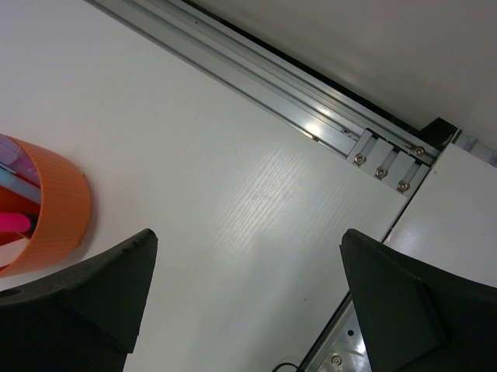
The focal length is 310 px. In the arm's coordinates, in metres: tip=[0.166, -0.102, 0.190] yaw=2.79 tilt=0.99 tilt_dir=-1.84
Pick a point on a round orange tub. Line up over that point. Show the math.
Round orange tub: pixel (66, 205)
Going straight down, the gripper lands at: (272, 233)
Offset right in the image ~ -0.208 m
Offset up in the image ~ 0.031 m
Image right, in the arm's axes = (cos(yaw), sin(yaw)) = (cos(2.79), sin(2.79)) = (-0.939, 0.344)
Image up, in the arm's axes = (-sin(yaw), cos(yaw)) = (-0.344, -0.939)
Move = offset right * image right + offset up * image up = -0.208 * (-0.939, 0.344) + 0.031 * (-0.344, -0.939) = (0.185, -0.101) m
Target = tip + move = (0.166, -0.102) + (0.185, -0.101) = (0.351, -0.203) m
Length of the move = sqrt(0.185**2 + (-0.101)**2) = 0.211 m
Lined up before the move (within 0.02 m)? 0.211 >= 0.02, so no
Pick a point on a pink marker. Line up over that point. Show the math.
Pink marker: pixel (12, 156)
Going straight down, the gripper lands at: (272, 233)
Offset right in the image ~ -0.237 m
Offset up in the image ~ 0.074 m
Image right, in the arm's axes = (cos(yaw), sin(yaw)) = (cos(2.79), sin(2.79)) = (-0.939, 0.344)
Image up, in the arm's axes = (-sin(yaw), cos(yaw)) = (-0.344, -0.939)
Move = offset right * image right + offset up * image up = -0.237 * (-0.939, 0.344) + 0.074 * (-0.344, -0.939) = (0.197, -0.151) m
Target = tip + move = (0.166, -0.102) + (0.197, -0.151) = (0.363, -0.253) m
Length of the move = sqrt(0.197**2 + (-0.151)**2) = 0.248 m
Lined up before the move (within 0.02 m)? 0.248 >= 0.02, so no
